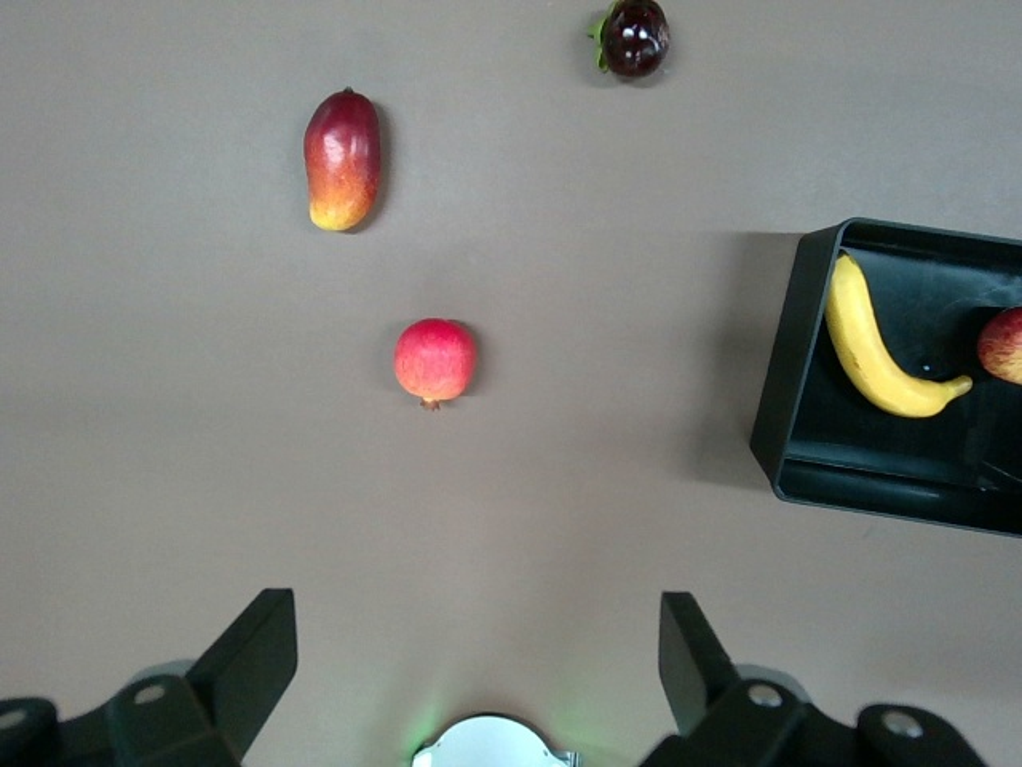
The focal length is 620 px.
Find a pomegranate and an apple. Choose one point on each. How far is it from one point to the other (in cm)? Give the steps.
Pomegranate: at (435, 352), depth: about 56.2 cm
Apple: at (998, 347), depth: about 55.6 cm
Offset in the image plane: about 51.1 cm
Depth offset = 56.2 - 55.6 = 0.6 cm
Distance = sqrt(offset in the image plane^2 + depth offset^2) = sqrt(51.1^2 + 0.6^2) = 51.1 cm
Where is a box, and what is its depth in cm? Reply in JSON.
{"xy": [832, 451], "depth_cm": 63.1}
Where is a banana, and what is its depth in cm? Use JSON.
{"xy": [906, 395], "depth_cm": 57.7}
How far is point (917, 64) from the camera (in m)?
0.548
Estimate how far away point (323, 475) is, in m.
0.669
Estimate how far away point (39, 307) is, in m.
0.646
